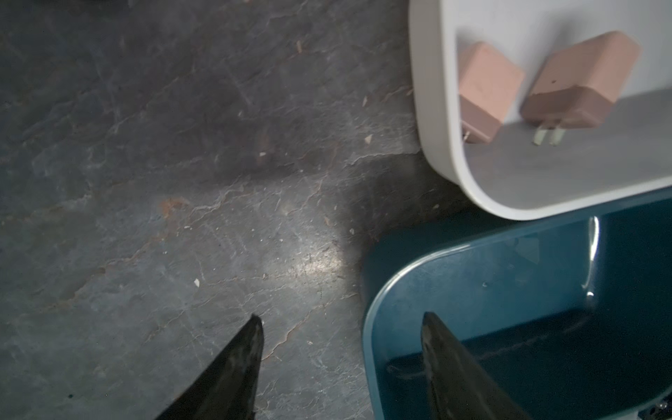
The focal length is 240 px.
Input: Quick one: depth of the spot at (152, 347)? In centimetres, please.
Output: about 19.1 cm
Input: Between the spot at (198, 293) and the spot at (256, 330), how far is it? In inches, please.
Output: about 5.0 in
